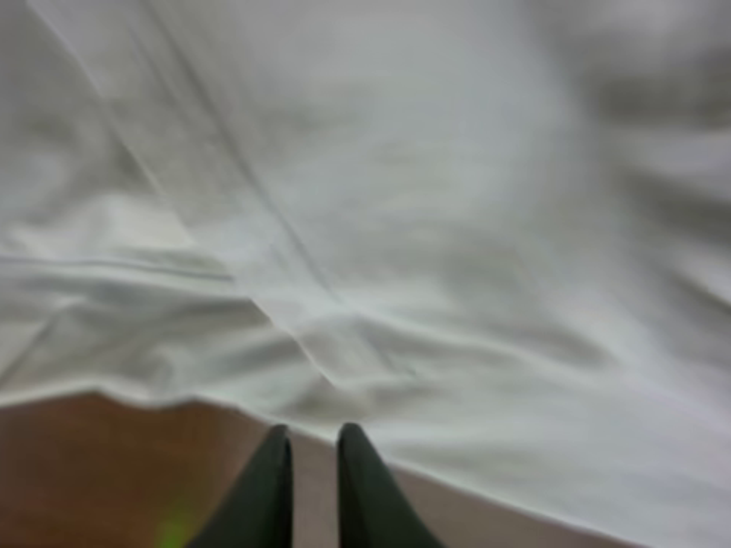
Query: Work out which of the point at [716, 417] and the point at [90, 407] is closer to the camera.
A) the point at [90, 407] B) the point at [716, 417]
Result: A) the point at [90, 407]
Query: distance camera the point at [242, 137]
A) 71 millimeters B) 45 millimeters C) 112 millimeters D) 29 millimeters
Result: C) 112 millimeters
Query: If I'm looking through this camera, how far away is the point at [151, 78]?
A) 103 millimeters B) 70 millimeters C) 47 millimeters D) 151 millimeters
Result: A) 103 millimeters
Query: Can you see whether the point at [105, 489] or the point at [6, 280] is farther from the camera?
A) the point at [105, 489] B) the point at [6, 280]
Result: A) the point at [105, 489]
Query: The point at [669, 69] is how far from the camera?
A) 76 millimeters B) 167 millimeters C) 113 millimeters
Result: C) 113 millimeters
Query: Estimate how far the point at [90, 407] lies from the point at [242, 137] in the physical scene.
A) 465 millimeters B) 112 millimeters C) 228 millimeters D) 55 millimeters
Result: B) 112 millimeters
